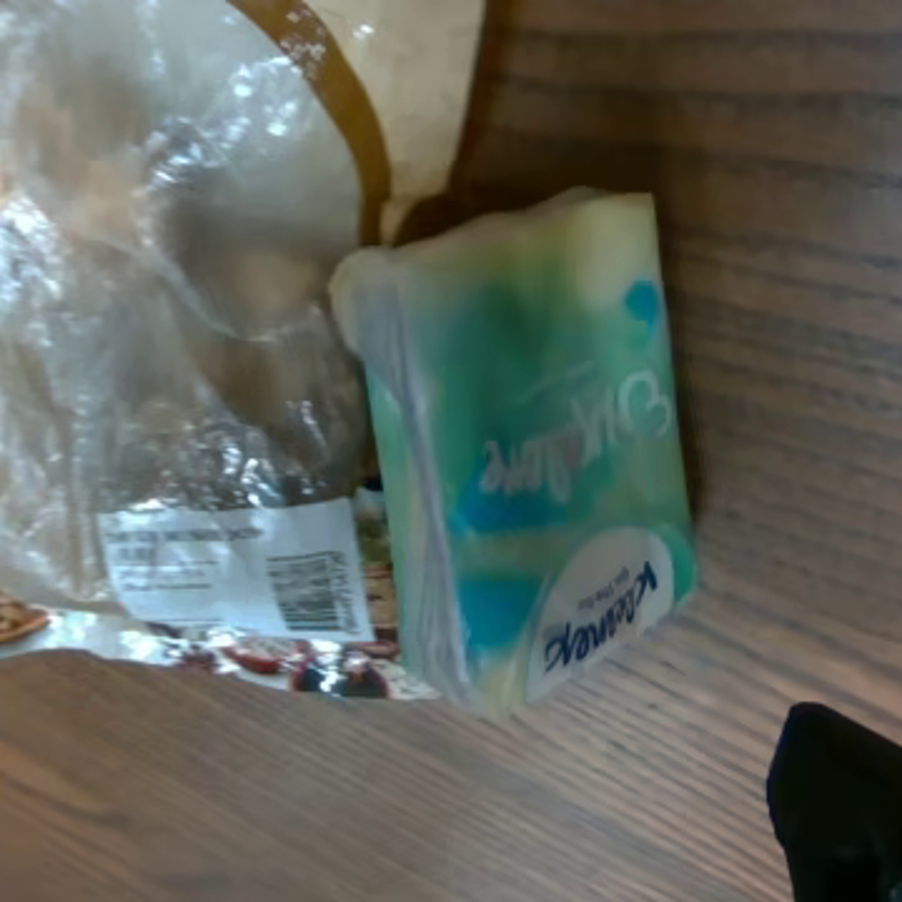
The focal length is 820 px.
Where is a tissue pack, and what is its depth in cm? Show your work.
Location: (529, 452)
Endpoints: (486, 219), (578, 673)
Size in pixels = sqrt((578 - 486)^2 + (673 - 219)^2) = 463 px
True size: about 7.5 cm
Distance from the camera = focal length * true size / size in pixels = 820 * 7.5 / 463 = 13.3 cm
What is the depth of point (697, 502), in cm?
15.6
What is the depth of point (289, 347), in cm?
13.7
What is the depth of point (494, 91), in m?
0.141
